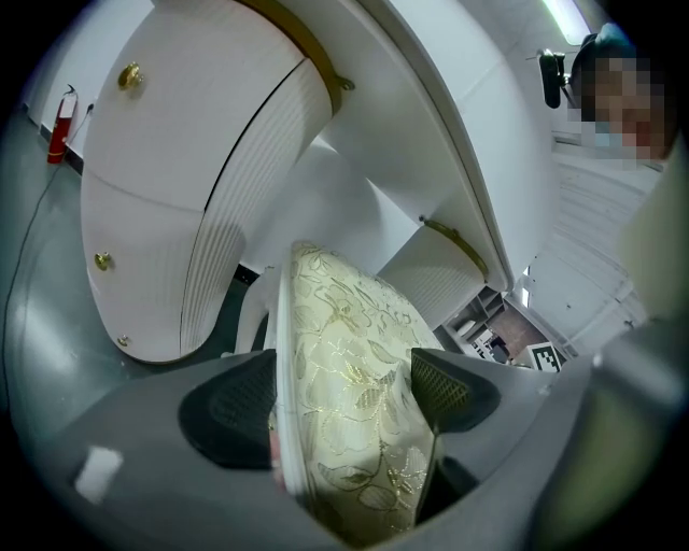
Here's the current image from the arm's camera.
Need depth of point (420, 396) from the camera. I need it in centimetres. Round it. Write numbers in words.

seven centimetres

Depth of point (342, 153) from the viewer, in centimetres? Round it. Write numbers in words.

forty-four centimetres

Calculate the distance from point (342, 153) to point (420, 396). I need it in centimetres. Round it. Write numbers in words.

fifty-eight centimetres

